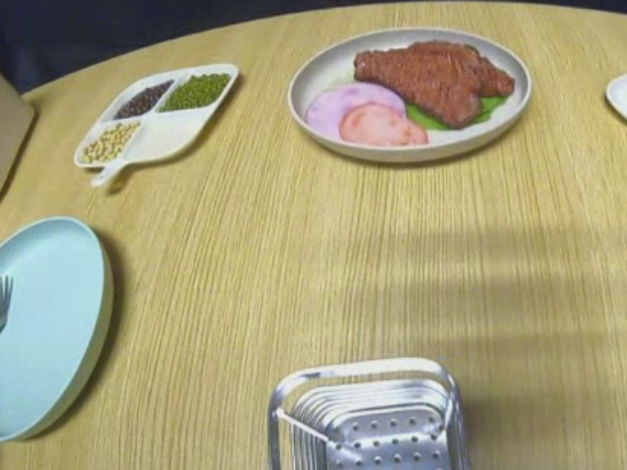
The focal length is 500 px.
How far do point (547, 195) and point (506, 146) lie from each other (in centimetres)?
6.3

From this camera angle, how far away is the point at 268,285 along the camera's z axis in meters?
0.341

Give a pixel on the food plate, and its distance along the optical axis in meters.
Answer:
[410, 93], 0.403 meters

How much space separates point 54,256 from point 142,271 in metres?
0.104

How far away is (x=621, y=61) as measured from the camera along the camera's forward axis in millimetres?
431

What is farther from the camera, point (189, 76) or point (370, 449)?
point (189, 76)

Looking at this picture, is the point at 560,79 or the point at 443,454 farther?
the point at 560,79

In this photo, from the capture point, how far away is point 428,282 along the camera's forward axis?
310 millimetres

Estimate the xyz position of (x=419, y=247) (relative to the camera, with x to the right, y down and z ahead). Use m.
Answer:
(0.070, 0.009, 0.329)

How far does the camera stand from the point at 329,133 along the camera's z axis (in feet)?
1.316

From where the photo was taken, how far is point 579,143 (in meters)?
0.360

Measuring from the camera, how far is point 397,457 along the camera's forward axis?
0.799 ft

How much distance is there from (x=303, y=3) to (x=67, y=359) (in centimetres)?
62.0

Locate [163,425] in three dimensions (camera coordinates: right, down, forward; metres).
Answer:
(-0.105, 0.134, 0.298)

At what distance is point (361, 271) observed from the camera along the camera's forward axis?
1.077 feet

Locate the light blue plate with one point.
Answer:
(31, 324)

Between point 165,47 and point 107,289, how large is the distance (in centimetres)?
47.3

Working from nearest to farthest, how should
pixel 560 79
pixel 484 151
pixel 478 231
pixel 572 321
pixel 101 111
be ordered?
pixel 572 321
pixel 478 231
pixel 484 151
pixel 560 79
pixel 101 111

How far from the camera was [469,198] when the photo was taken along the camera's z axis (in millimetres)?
345
